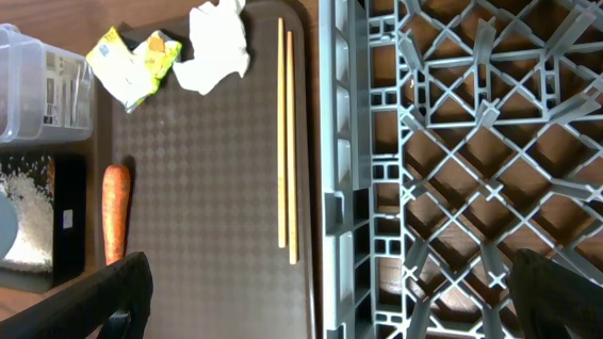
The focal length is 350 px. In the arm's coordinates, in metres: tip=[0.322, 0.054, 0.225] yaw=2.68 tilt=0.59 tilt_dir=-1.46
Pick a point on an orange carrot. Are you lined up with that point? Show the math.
Orange carrot: pixel (116, 176)
Where the gripper would land: (423, 208)
Gap right in the picture: about -0.356 m
Gap up in the picture: about 0.024 m
Picture right, in the arm's axes = (cos(yaw), sin(yaw)) = (cos(2.68), sin(2.68)) = (-0.895, 0.445)
Picture up, in the arm's axes = (-sin(yaw), cos(yaw)) = (-0.445, -0.895)
Move = gap right * picture right + gap up * picture up = -0.356 * (-0.895, 0.445) + 0.024 * (-0.445, -0.895) = (0.308, -0.180) m
Target = tip + move = (0.322, 0.054) + (0.308, -0.180) = (0.630, -0.126) m
Length of the move = sqrt(0.308^2 + (-0.180)^2) = 0.357 m
Lined up (within 0.02 m)? 0.357 >= 0.02, so no
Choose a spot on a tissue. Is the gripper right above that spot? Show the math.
Tissue: pixel (215, 29)
Where the gripper would land: (423, 208)
Gap right in the picture: about -0.213 m
Gap up in the picture: about 0.183 m
Picture right, in the arm's axes = (cos(yaw), sin(yaw)) = (cos(2.68), sin(2.68)) = (-0.895, 0.445)
Picture up, in the arm's axes = (-sin(yaw), cos(yaw)) = (-0.445, -0.895)
Move = gap right * picture right + gap up * picture up = -0.213 * (-0.895, 0.445) + 0.183 * (-0.445, -0.895) = (0.109, -0.259) m
Target = tip + move = (0.322, 0.054) + (0.109, -0.259) = (0.431, -0.205) m
Length of the move = sqrt(0.109^2 + (-0.259)^2) = 0.281 m
Lined up (within 0.02 m)? 0.281 >= 0.02, so no
